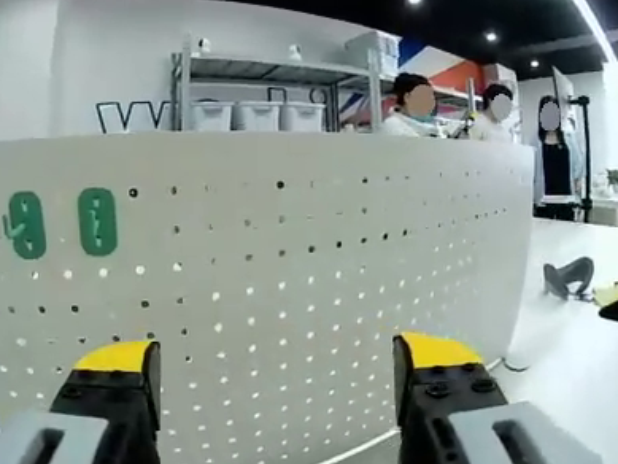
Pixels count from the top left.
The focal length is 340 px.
The 3D distance between the point at (523, 302) and the point at (316, 26) comes to 3.1 m.
As the crow flies, the point at (383, 394) to the point at (199, 261) is 0.3 m.
The range from the camera to the point at (199, 261) is 0.2 m.
Out of the plate at (262, 270) and the point at (91, 64), the one further from the camera is the point at (91, 64).
